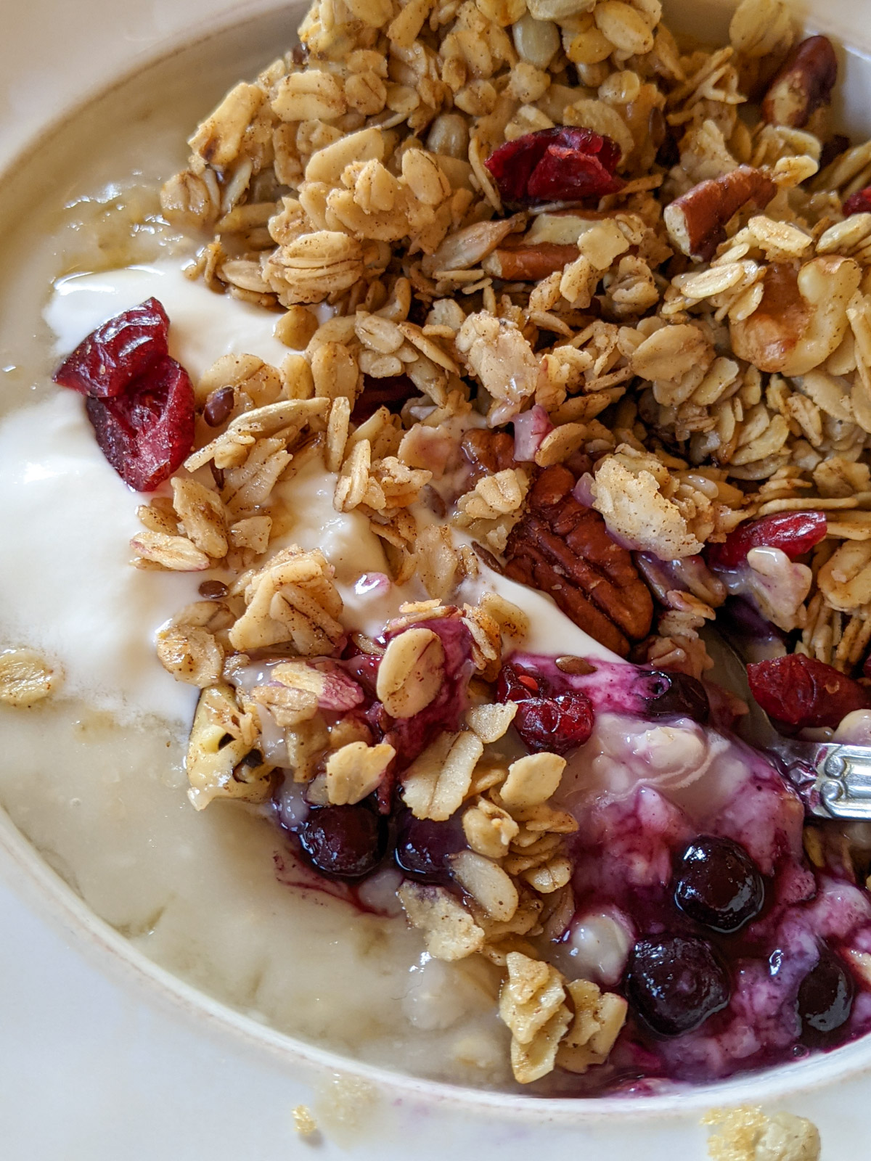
> What does the red dried cranberry piece at 146,425 measure across? Reply in plain English.
1.3 cm, roughly.
> Set the gripper width for the blueberry at 676,984: how wide is it? Reply in plain English.
Around 1.0 cm across.
> How far into the scene is the red dried cranberry piece at 146,425, counting from the camera? Reply in plain English.
Roughly 14.5 cm from the viewpoint.
> How far is the pecan half at 578,563 from me, looking through this camera? Reply in plain English.
Close to 14.7 cm.
